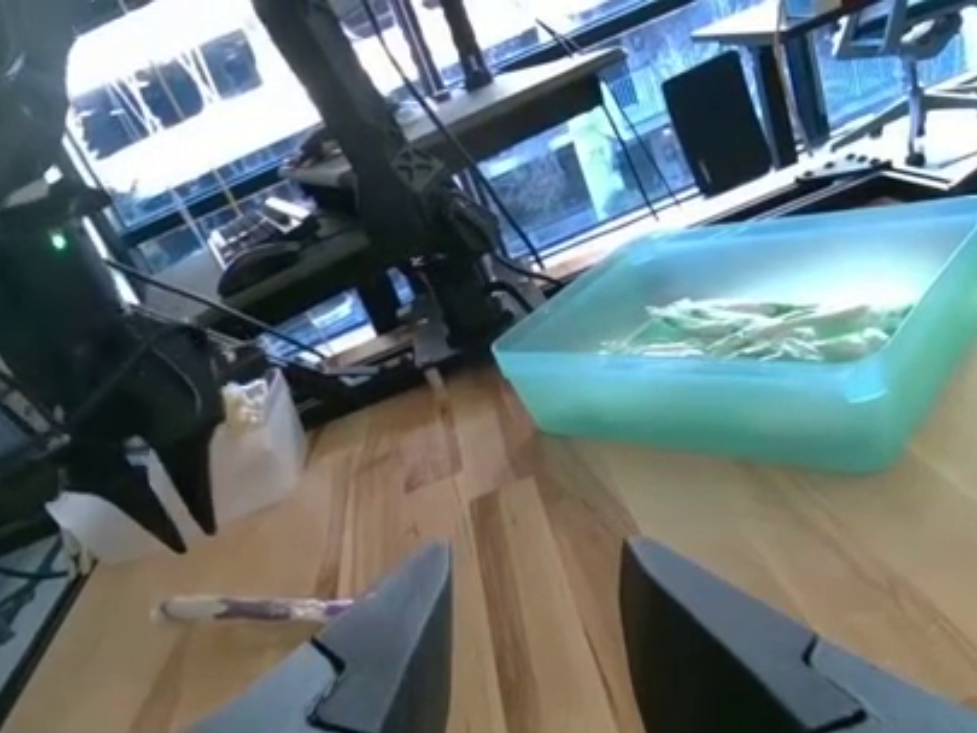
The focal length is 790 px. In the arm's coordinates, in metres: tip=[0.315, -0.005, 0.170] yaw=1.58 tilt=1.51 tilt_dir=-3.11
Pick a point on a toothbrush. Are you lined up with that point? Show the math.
Toothbrush: pixel (254, 611)
Going straight down, the gripper lands: below the picture
Error right in the picture ≈ -0.217 m
Error up in the picture ≈ 0.291 m
Picture right, in the arm's axes = (cos(yaw), sin(yaw)) = (cos(1.58), sin(1.58)) = (-0.009, 1.000)
Picture up, in the arm's axes = (-sin(yaw), cos(yaw)) = (-1.000, -0.009)
Move = error right × picture right + error up × picture up = -0.217 × (-0.009, 1.000) + 0.291 × (-1.000, -0.009) = (-0.289, -0.220) m
Goal = tip + move = (0.315, -0.005) + (-0.289, -0.220) = (0.026, -0.225) m
Distance to move = √((-0.289)² + (-0.220)²) = 0.363 m
Lined up (within 0.02 m)? 0.363 ≥ 0.02, so no
